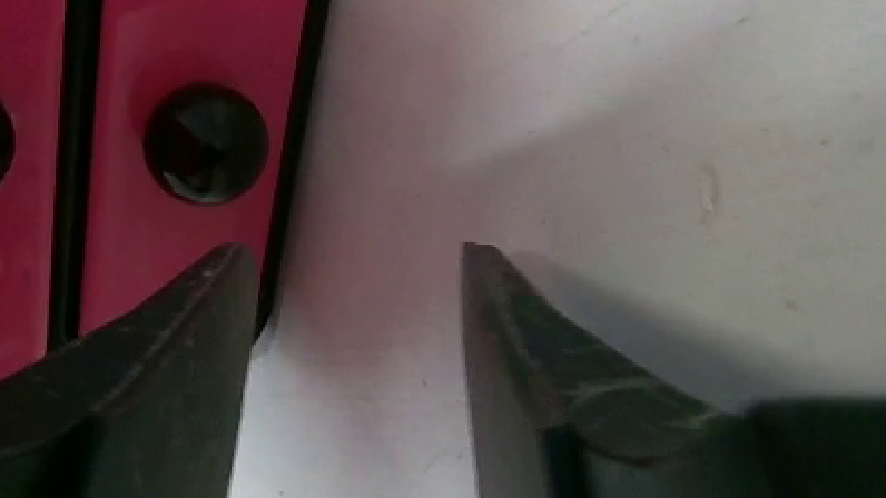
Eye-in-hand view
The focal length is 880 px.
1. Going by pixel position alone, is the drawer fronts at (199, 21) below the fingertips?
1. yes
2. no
2
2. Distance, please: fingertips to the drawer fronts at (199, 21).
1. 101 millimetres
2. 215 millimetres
1
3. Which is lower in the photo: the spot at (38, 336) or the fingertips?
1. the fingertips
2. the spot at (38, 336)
2
